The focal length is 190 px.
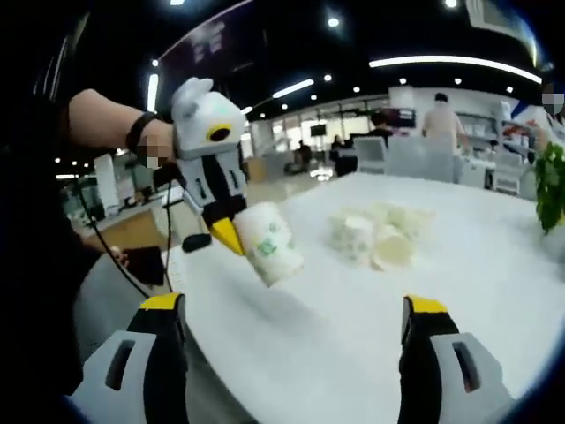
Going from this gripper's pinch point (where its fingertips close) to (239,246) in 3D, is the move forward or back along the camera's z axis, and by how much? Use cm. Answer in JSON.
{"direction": "forward", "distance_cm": 7.6}

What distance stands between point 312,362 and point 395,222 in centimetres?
32.0

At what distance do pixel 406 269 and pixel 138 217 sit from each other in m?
1.941

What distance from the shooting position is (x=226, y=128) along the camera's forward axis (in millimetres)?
164

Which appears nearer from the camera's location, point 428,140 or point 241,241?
point 241,241

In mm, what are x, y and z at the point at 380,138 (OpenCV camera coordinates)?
(1020, -886, 1861)

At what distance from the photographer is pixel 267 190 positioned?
472.4 cm

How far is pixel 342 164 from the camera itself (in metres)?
4.668

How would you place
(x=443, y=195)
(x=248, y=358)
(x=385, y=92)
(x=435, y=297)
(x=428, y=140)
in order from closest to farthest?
(x=248, y=358), (x=435, y=297), (x=443, y=195), (x=428, y=140), (x=385, y=92)

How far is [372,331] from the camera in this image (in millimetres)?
199

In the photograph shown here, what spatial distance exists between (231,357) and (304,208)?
22.46 inches

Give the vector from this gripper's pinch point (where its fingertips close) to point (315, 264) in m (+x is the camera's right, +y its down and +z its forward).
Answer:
(0.036, 0.044, 0.240)

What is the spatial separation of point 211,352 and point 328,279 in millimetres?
232

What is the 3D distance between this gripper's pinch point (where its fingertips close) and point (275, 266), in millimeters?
68

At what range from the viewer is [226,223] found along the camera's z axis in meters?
0.198

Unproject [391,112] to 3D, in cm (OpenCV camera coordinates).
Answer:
(157.7, -163.0, 235.6)

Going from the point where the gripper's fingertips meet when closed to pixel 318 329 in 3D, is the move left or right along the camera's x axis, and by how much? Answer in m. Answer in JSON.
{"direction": "right", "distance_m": 0.025}

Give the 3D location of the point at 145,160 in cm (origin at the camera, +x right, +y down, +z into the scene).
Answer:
(-20.6, -7.7, 19.5)

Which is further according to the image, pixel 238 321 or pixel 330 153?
pixel 330 153

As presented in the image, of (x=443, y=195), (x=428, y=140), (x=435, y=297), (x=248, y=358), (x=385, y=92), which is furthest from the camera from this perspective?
(x=385, y=92)

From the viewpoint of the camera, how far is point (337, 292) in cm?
28.4

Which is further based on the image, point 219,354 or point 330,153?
point 330,153

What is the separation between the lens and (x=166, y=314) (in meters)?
0.068

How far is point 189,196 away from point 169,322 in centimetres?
14.9

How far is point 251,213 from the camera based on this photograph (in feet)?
0.667

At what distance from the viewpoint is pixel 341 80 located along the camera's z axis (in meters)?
3.940

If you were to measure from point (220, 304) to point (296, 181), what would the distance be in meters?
4.930
